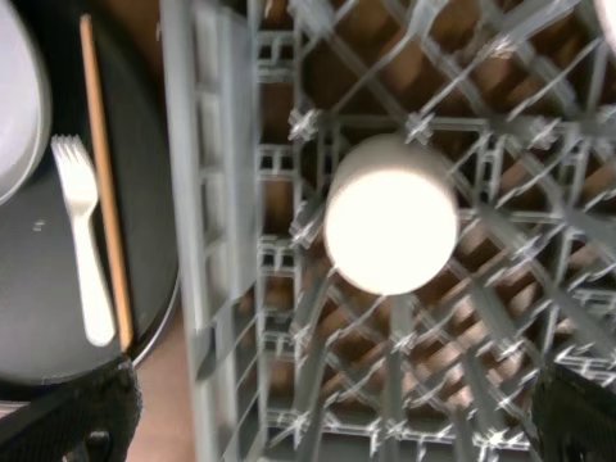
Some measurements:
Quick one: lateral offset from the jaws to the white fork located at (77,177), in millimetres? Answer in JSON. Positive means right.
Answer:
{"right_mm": -190}
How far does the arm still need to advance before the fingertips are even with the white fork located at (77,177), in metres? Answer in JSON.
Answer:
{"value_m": 0.22}
